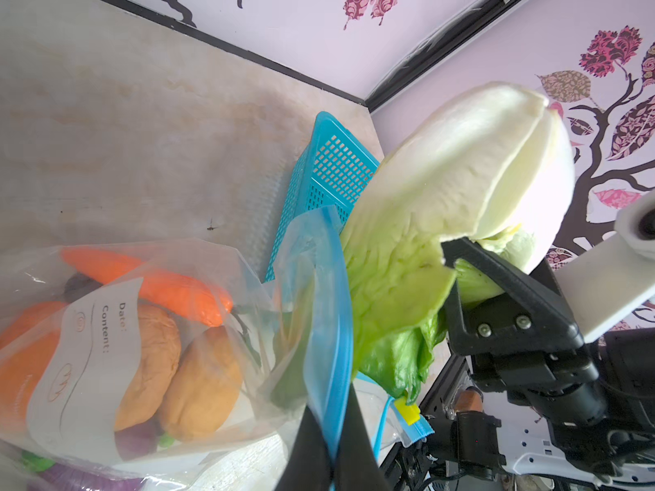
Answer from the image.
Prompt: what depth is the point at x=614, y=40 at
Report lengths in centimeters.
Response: Roughly 51.8cm

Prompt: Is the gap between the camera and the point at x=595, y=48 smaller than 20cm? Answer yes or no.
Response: No

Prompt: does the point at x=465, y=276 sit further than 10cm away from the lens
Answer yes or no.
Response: Yes

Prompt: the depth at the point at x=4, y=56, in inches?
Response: Roughly 10.1in

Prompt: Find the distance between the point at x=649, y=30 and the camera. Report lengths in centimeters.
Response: Roughly 48.9cm

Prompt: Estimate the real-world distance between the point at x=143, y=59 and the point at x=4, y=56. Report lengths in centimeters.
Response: Roughly 13.0cm

